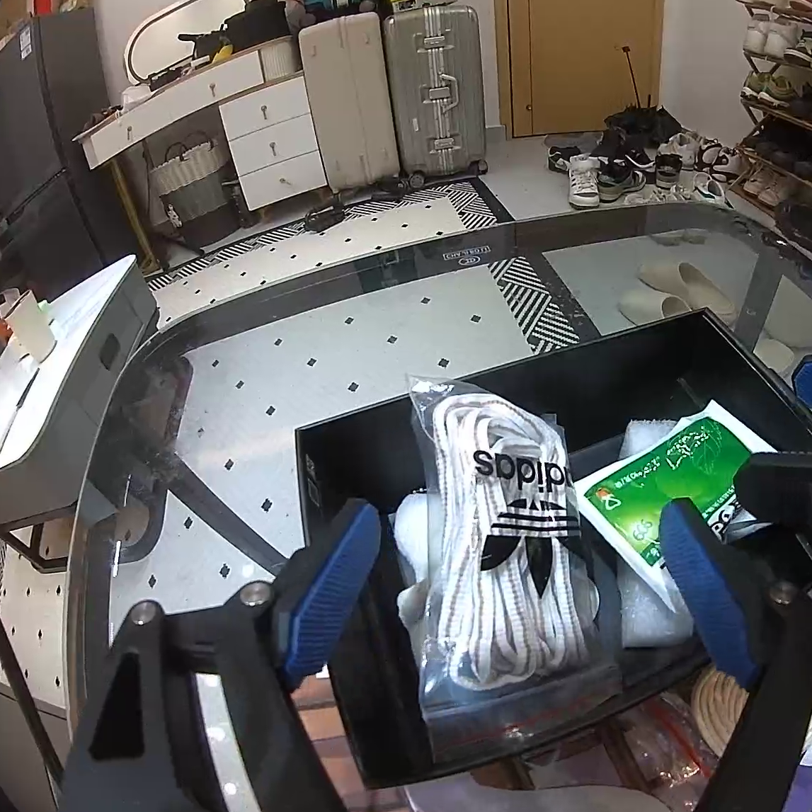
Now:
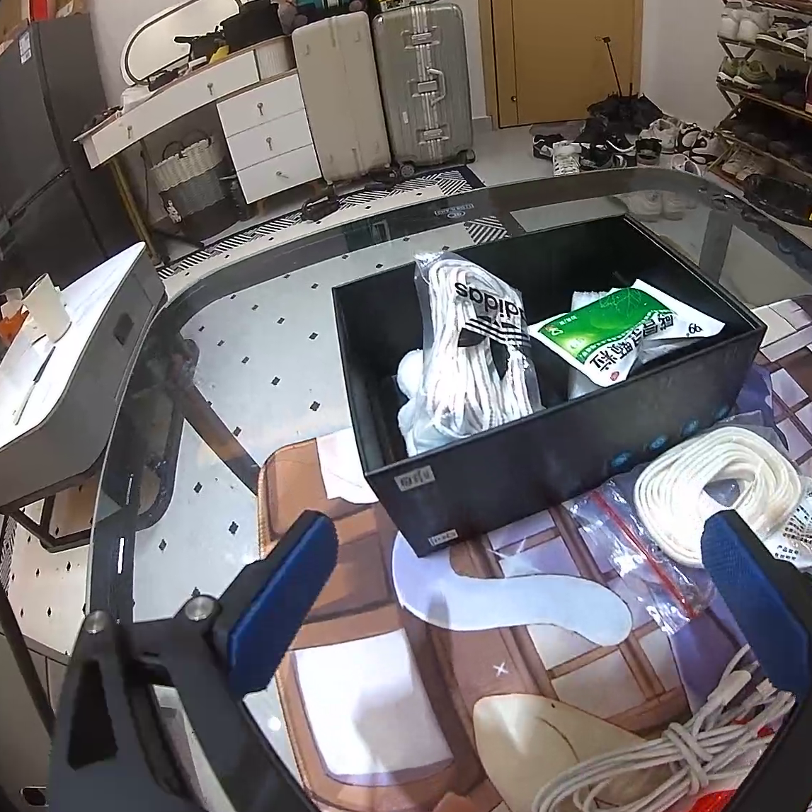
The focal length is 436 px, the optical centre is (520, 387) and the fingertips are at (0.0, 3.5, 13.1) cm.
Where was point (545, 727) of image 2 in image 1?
out of view
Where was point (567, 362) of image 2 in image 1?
[631, 566]
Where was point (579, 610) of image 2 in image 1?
out of view
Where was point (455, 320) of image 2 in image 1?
[476, 517]
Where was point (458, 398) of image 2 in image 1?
[482, 640]
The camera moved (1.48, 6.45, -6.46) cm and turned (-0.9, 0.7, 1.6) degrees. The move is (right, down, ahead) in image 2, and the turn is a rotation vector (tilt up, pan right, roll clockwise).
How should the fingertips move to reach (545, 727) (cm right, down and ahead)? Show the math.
Same point in image 1: out of view, so can't triangulate
Depth ≈ 13.1 cm
Right of the camera ≈ 1.0 cm
Down from the camera ≈ 13.2 cm
From the fingertips = (right, down, depth) − fingertips = (1.0, 13.2, 13.1) − (0.0, 3.5, 13.1) = (1.0, 9.7, 0.0) cm
Is that point where the fingertips would close? no
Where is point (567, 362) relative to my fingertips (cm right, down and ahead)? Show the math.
Same point in image 1: (631, 566)
Lens distortion: large, but it mostly cancels out here
Corrected for the turn = (631, 566) rotated by (0.9, -0.7, -1.6) degrees = (629, 554)
Disparity in y = 554 − 362 = 192 px
Pixels from centre = 554 − 387 = 167 px
Depth = (focal length × move down − pixels from centre × move ahead) / disparity = (436 × 6.45 − 167 × (-6.46)) / 192 = (2812.2 − (-1078.82)) / 192 = 3891.02 / 192 = 20.3 cm
Right of the camera = (x − centre x) × depth / focal length = (567 − 520) × 20.3 / 436 = 2.2 cm
Down from the camera = (y − centre y) × depth / focal length = (362 − 387) × 20.3 / 436 = -1.2 cm
From the fingertips = (right, down, depth) − fingertips = (2.2, -1.2, 20.3) − (0.0, 3.5, 13.1) = (2.2, -4.7, 7.2) cm
Is that point where the fingertips would close? no
